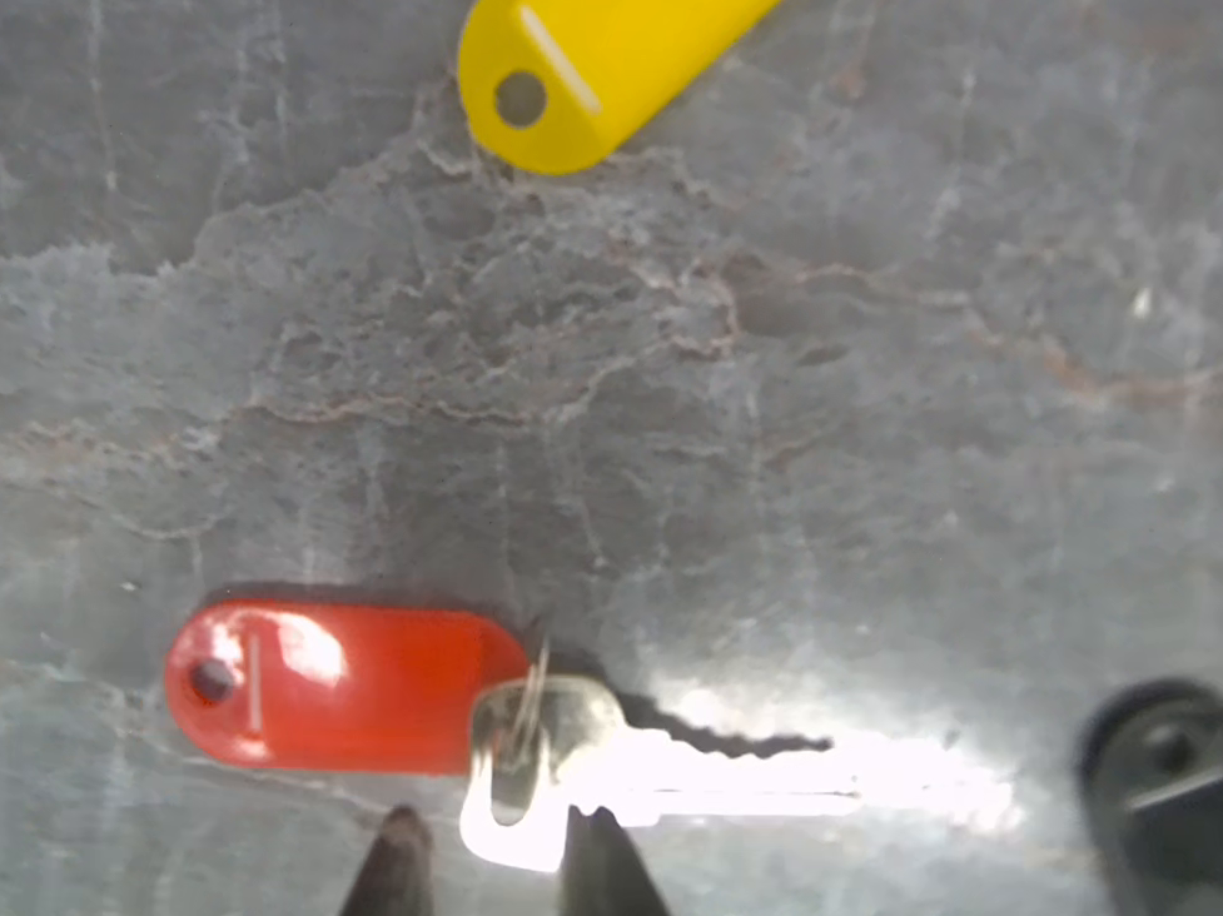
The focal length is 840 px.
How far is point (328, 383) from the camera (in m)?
0.107
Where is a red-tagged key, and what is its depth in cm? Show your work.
Pixel: (298, 683)
Opposite edges: (166, 678), (477, 696)
Apparent size = √((477 - 166)² + (696 - 678)²) = 312 px
True size ≈ 4.2 cm
Depth = focal length × true size / apparent size = 840 × 4.2 / 312 = 11.3 cm
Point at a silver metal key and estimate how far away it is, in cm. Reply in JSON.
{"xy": [591, 761], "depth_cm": 11.2}
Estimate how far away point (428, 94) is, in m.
0.100
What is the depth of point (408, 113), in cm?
10.0
